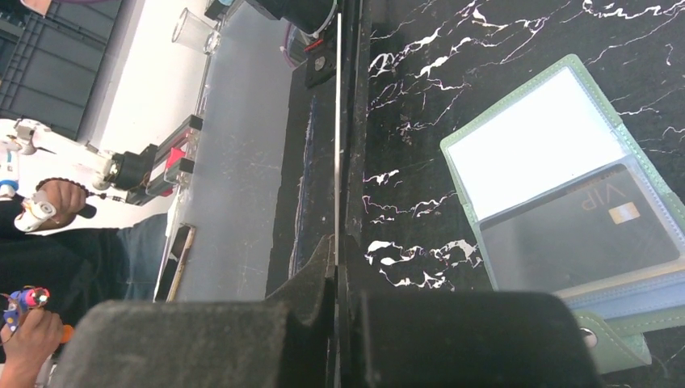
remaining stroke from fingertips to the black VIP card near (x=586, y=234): 2.1 centimeters
